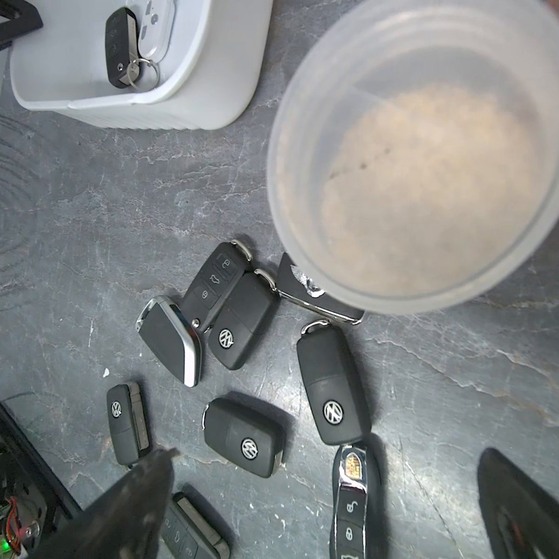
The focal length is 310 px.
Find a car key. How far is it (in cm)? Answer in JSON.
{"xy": [330, 375], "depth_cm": 18.6}
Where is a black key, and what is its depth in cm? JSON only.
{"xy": [246, 437], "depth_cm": 21.0}
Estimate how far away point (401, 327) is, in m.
0.18
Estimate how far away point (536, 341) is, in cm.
15.4
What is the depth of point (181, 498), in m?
0.25
